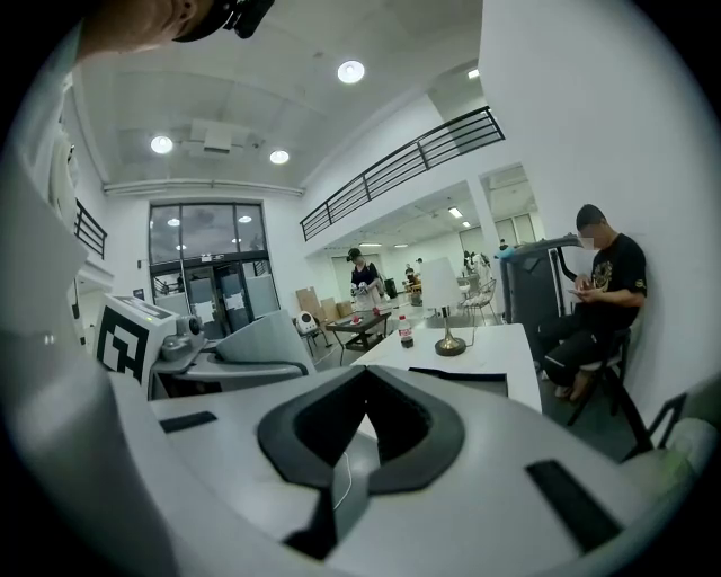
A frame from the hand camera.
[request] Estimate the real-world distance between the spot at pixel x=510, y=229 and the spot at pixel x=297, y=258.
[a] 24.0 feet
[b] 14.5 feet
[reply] a
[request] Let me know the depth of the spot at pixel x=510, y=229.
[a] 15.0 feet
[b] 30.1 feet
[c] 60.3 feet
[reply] a
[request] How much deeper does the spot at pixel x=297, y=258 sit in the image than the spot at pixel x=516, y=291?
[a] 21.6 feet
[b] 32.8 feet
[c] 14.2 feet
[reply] c
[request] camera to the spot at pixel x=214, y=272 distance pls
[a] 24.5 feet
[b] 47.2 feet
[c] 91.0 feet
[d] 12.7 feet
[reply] d
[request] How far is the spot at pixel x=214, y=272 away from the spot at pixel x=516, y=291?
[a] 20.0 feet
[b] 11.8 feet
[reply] a
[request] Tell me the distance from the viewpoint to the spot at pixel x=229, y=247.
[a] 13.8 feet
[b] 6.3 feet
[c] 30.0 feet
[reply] a
